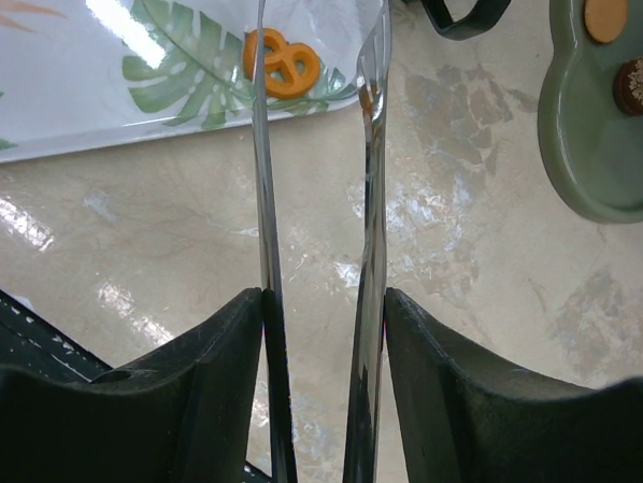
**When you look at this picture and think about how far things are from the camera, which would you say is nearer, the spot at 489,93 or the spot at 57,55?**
The spot at 57,55.

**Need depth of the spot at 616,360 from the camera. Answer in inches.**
14.5 inches.

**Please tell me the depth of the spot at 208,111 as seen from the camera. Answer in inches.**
9.9 inches.

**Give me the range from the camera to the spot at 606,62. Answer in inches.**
13.0 inches.

